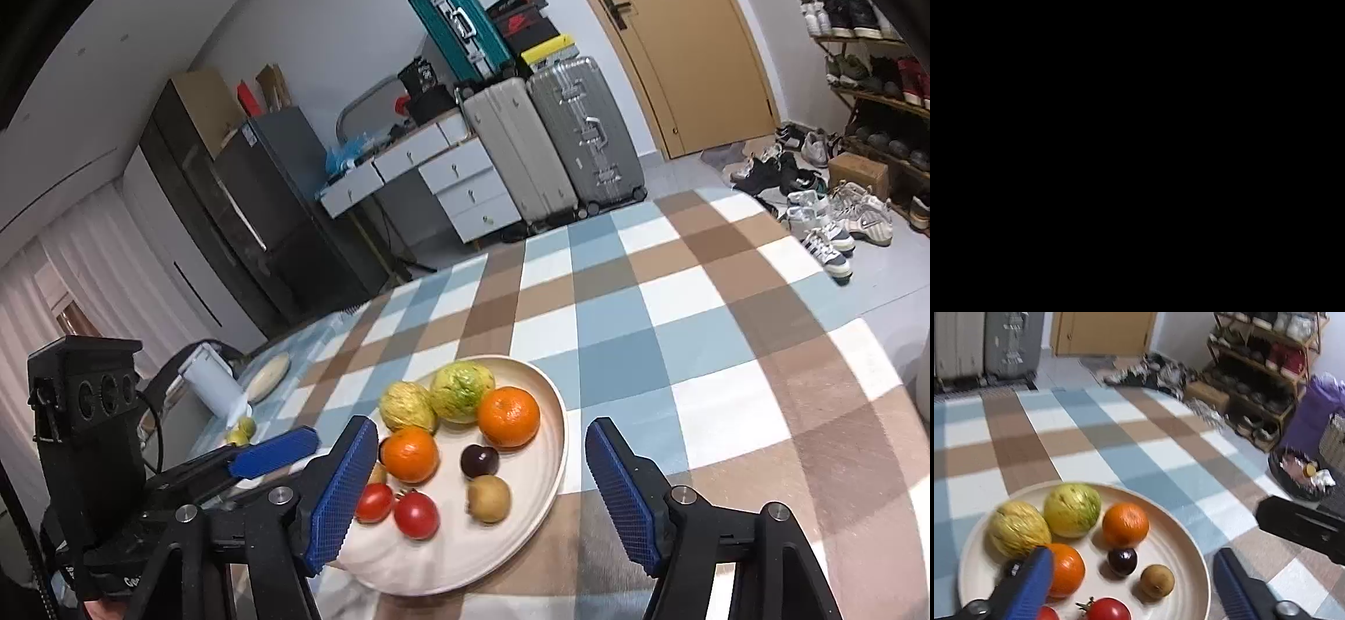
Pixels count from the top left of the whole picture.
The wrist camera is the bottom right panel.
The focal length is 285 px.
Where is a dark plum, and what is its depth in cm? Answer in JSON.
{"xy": [1123, 560], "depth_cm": 22.4}
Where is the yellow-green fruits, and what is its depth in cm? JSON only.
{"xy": [1072, 510], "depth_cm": 22.7}
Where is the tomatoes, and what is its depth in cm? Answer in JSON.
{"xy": [1109, 617], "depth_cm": 17.5}
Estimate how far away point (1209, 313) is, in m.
1.931
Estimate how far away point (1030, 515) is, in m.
0.208
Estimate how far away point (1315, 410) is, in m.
1.153
